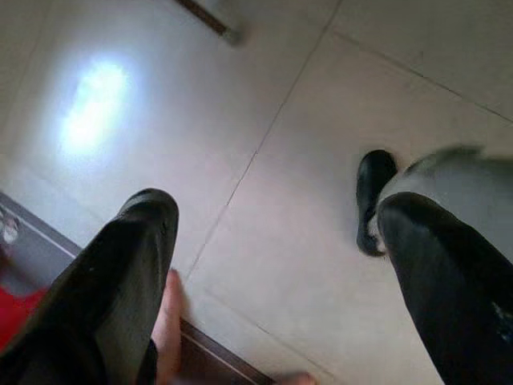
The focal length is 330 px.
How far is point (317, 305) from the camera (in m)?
0.652
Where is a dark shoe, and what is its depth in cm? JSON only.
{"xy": [377, 170], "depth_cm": 57.9}
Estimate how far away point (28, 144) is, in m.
0.779
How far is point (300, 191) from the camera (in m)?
0.635
